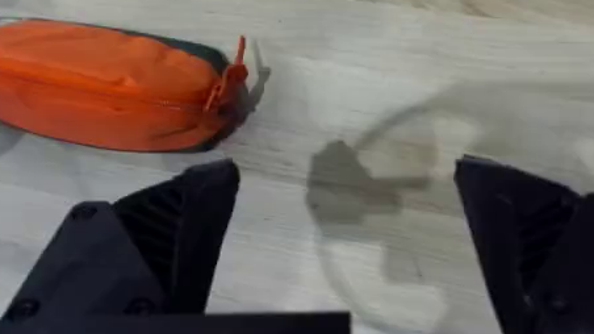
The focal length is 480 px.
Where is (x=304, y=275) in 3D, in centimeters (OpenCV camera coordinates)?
(0.6, 7.8, 35.2)

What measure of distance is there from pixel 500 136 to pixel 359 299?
5.87 inches

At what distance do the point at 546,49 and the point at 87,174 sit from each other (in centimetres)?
34.7

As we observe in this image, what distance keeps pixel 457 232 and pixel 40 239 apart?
1.060 feet

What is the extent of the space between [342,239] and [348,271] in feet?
0.075

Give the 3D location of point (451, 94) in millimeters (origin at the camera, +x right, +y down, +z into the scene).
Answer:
(104, -49, 315)

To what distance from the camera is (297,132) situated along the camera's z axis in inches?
13.57

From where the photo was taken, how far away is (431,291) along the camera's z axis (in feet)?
1.079

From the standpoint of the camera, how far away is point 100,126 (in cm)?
30.3

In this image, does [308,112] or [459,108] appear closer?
[459,108]

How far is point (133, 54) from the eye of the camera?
0.297m

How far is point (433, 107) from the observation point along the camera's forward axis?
0.319 meters

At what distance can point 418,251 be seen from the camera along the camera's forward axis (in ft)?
1.080

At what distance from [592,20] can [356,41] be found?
153 mm

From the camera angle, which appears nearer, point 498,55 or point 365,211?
point 498,55

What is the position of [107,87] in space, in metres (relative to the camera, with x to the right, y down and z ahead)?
(-0.105, -0.045, 0.278)

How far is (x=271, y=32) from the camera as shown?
1.128 feet

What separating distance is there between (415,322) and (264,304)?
0.109 metres

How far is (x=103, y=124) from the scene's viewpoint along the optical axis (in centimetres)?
30.0

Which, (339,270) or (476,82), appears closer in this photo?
(476,82)

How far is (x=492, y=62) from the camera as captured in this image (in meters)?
0.306
